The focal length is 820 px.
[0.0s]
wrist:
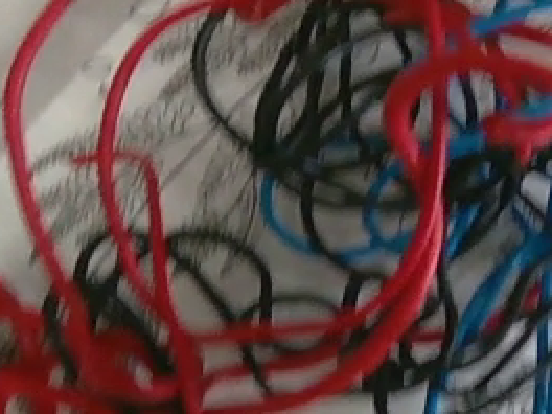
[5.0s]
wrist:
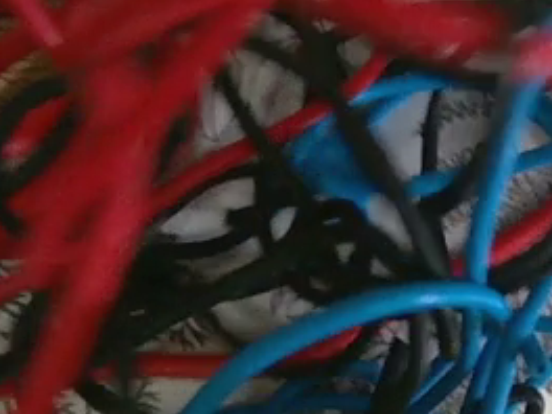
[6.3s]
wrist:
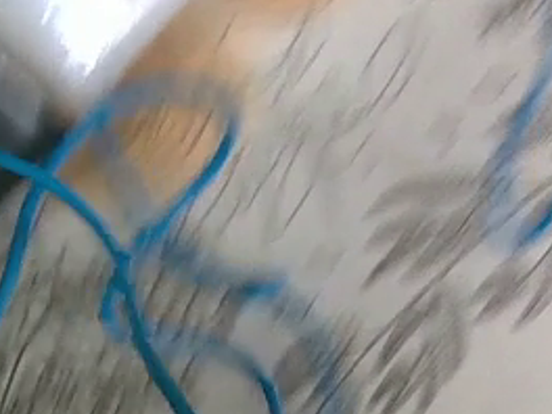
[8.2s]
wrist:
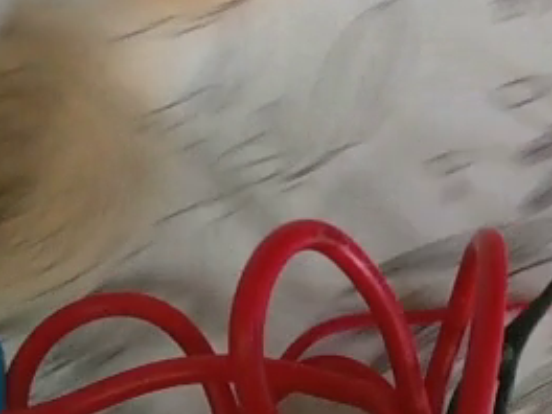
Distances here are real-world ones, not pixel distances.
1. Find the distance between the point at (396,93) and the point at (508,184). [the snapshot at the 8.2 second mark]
0.019 metres.
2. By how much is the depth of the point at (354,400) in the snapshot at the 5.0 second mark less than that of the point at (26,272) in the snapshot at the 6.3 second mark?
0.059 metres.
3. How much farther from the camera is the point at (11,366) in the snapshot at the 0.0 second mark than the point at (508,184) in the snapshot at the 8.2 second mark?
0.035 metres.
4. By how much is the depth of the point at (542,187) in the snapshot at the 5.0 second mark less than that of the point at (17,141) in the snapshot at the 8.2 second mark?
0.022 metres.
